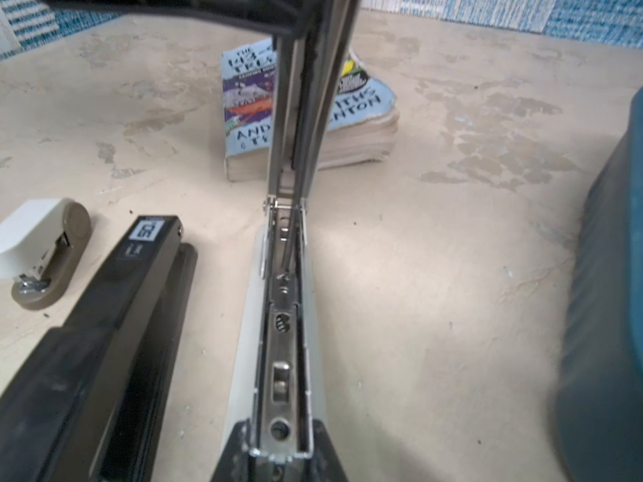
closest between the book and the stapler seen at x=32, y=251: The stapler.
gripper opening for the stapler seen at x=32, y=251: 6.2 centimetres.
